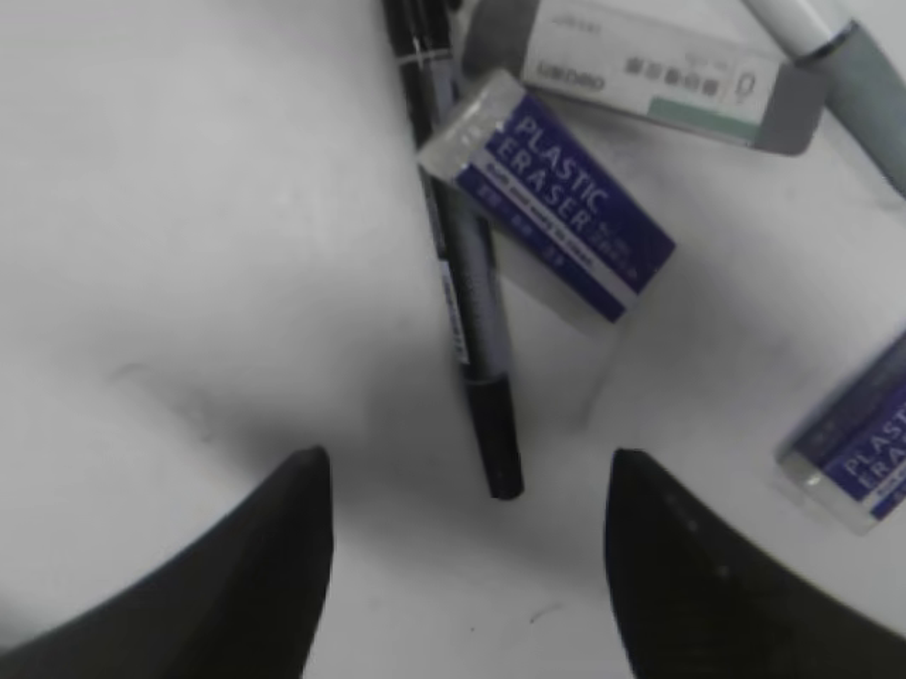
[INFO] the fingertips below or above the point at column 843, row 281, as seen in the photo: below
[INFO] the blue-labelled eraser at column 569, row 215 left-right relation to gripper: right
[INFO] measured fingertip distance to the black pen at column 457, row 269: 1.8 in
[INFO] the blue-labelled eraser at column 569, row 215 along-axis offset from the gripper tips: 0.8 in
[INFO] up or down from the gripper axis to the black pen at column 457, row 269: up
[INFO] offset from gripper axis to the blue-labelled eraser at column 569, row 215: right: 0.7 in, up: 1.9 in
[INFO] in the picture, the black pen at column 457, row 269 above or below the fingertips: above
